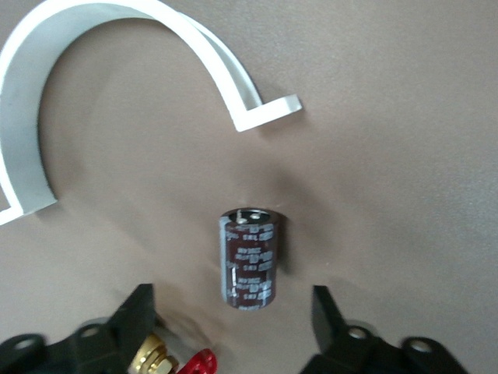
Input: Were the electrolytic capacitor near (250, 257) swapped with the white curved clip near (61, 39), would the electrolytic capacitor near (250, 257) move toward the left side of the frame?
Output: yes
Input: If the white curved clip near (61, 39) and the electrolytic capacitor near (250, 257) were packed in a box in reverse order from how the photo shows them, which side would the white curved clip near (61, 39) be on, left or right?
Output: right
